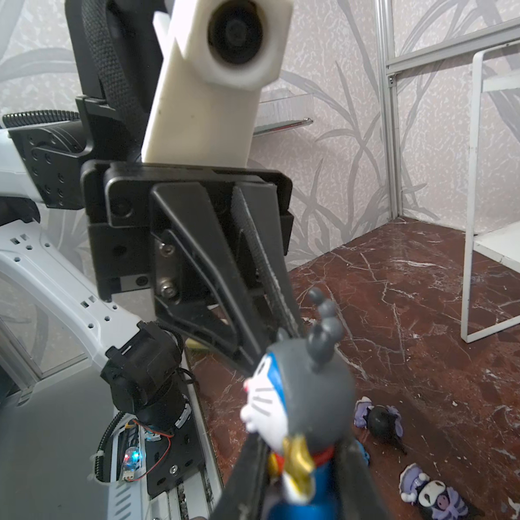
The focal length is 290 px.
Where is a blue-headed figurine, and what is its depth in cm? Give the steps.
Pixel: (296, 410)
Edges: (247, 398), (352, 412)
Apparent size = √((352 - 247)² + (412 - 398)²) = 106 px
Physical size ≈ 2.7 cm
Distance = focal length · physical size / apparent size = 290 · 2.7 / 106 = 7.4 cm
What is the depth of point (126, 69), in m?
0.160
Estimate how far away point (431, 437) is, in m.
0.346
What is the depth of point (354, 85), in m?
0.788
